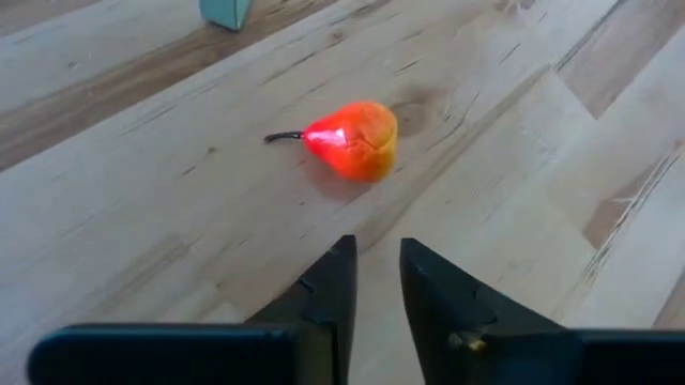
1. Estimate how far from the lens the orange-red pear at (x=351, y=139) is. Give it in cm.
12.1
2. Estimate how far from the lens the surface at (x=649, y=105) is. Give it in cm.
21.4
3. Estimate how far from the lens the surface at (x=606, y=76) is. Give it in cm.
20.9
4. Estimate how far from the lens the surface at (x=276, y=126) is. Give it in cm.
14.1
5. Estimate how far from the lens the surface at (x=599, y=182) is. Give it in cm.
18.5
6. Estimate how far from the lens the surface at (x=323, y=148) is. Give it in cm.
12.7
